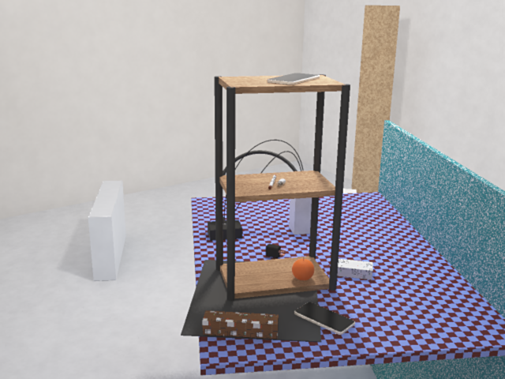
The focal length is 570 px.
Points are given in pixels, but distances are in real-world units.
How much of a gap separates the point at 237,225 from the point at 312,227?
1.024ft

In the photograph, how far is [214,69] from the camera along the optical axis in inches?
192.17

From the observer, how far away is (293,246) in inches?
73.76

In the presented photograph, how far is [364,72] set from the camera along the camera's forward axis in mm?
4070

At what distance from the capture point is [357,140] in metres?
4.231

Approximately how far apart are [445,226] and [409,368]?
64.5 cm

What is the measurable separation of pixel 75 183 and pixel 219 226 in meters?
3.073

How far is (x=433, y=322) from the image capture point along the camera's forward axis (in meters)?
1.450

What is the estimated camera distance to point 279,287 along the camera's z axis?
1.576m

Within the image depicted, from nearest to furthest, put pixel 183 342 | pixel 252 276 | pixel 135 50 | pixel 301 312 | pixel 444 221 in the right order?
pixel 301 312 < pixel 252 276 < pixel 444 221 < pixel 183 342 < pixel 135 50

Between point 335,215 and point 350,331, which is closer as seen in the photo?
point 350,331

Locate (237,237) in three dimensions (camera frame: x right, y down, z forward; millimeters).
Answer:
(-50, 162, 1923)

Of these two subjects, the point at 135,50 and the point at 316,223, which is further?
the point at 135,50

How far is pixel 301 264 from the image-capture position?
5.210ft

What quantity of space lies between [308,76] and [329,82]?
73 mm

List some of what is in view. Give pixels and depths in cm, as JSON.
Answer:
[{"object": "box", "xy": [355, 269], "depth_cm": 166.2}, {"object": "plug", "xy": [274, 250], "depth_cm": 178.1}]

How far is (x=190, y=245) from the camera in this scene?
12.424 feet

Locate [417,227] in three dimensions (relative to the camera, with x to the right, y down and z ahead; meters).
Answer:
(0.586, 0.136, 2.008)
